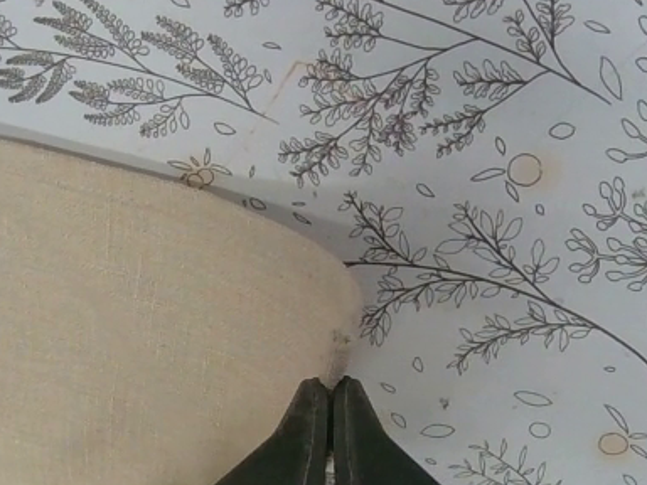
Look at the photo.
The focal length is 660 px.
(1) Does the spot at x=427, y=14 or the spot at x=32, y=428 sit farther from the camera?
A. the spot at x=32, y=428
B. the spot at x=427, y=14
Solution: A.
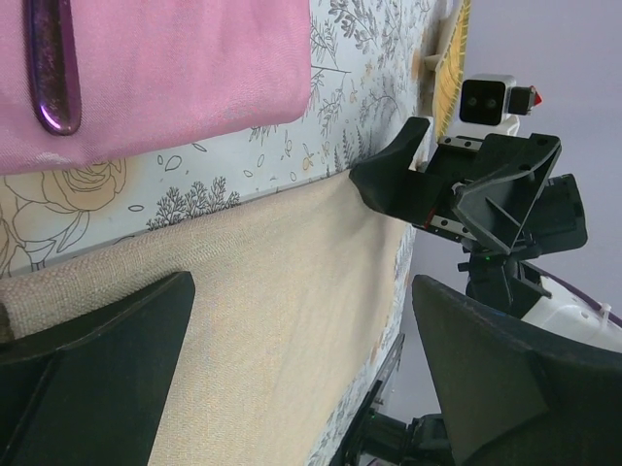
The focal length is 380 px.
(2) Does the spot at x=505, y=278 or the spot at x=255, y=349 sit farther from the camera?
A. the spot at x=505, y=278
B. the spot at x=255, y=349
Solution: A.
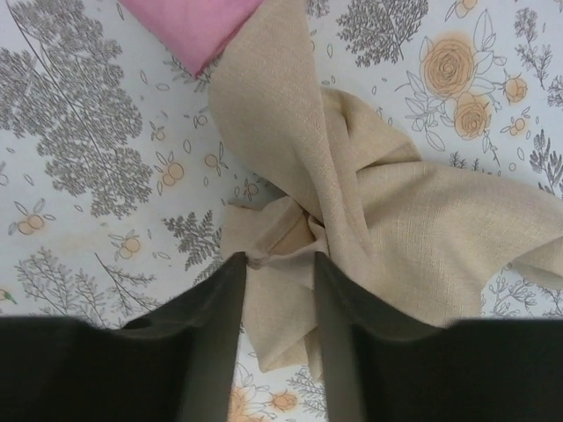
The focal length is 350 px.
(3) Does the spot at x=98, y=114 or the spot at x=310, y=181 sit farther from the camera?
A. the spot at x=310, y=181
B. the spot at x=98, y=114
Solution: B.
